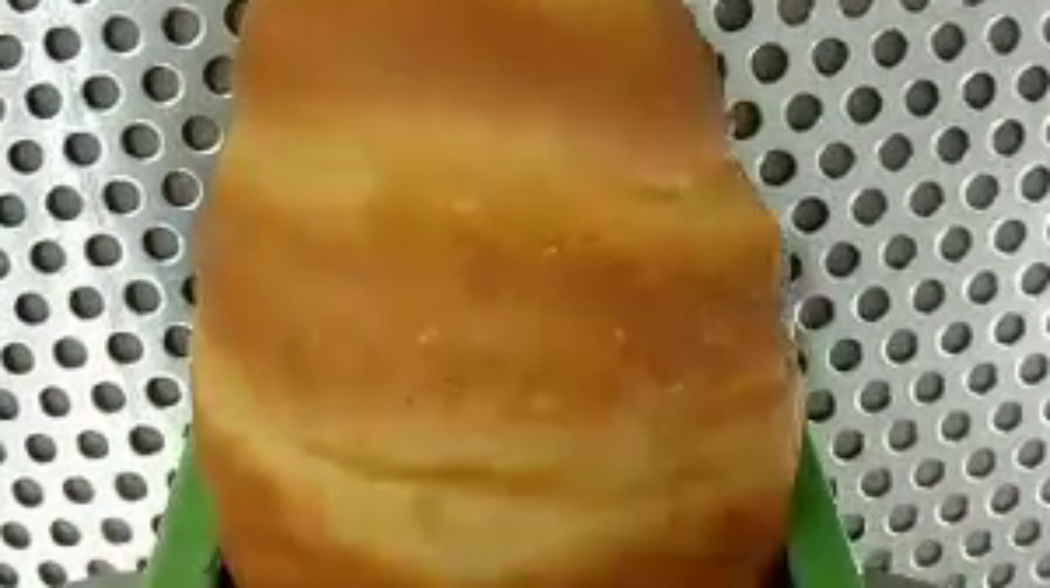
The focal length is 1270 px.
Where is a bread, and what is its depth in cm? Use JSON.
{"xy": [495, 379], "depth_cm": 10.4}
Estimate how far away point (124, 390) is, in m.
0.167
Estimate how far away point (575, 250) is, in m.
0.108
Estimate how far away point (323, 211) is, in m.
0.108
